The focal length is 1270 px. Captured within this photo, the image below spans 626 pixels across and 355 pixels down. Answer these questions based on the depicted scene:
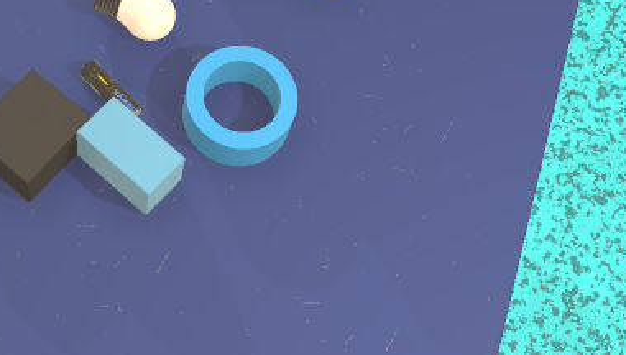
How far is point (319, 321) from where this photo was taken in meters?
1.214

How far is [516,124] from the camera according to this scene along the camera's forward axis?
132.1cm

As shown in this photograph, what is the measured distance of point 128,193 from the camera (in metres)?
1.204

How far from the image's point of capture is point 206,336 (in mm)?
1191

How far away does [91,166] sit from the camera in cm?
122.7

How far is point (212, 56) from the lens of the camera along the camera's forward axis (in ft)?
4.059

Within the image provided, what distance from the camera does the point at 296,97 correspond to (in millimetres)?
1237

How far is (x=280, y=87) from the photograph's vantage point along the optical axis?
1.237 meters

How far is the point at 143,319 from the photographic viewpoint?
118.6 cm
